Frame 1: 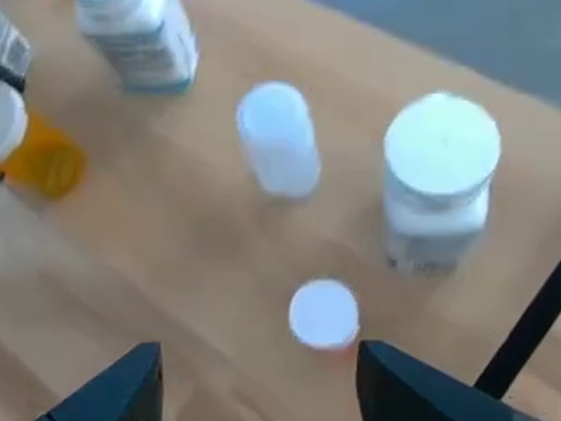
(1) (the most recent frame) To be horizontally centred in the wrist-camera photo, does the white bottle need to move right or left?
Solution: left
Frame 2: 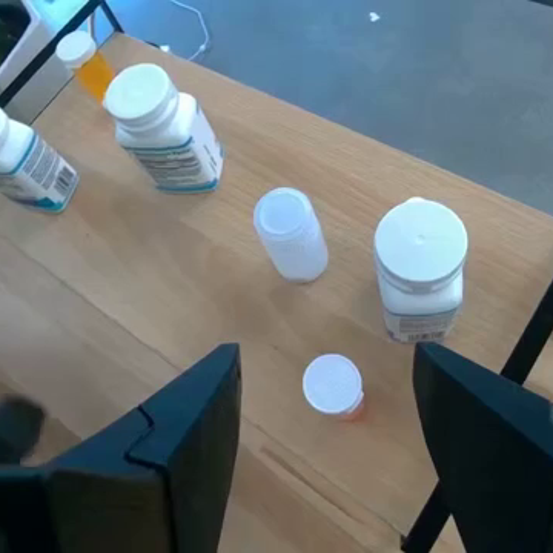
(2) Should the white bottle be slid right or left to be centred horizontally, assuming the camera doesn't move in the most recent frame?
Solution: right
